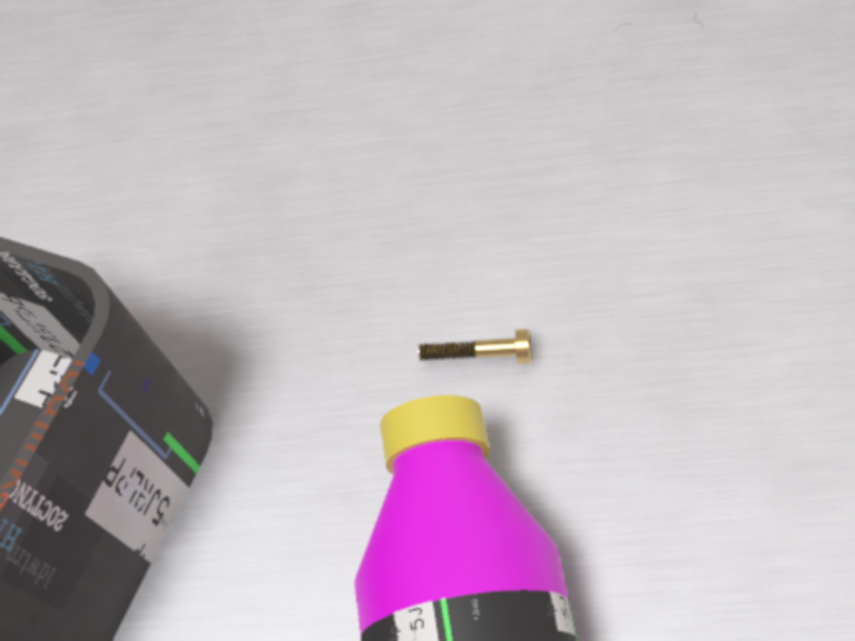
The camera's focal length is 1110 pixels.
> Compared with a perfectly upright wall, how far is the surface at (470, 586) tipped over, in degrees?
80°.
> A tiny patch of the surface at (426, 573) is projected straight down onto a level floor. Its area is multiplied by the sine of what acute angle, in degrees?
79°.
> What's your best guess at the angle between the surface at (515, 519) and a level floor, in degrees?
54°.
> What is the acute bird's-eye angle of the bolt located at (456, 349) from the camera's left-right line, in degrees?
0°.
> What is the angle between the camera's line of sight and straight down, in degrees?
29°.
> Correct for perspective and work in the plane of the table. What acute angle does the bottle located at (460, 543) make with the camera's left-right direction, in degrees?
81°.
